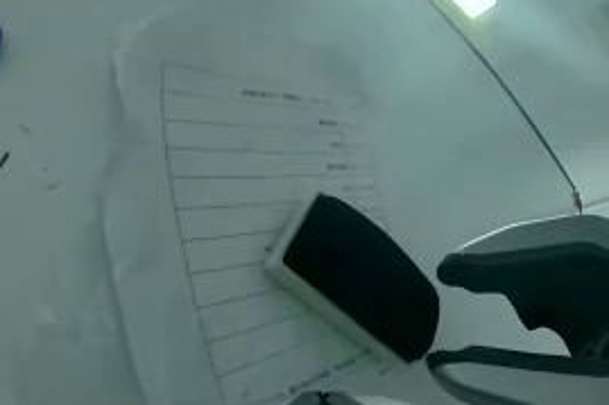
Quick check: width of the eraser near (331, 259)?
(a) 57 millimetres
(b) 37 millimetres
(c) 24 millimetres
(a)
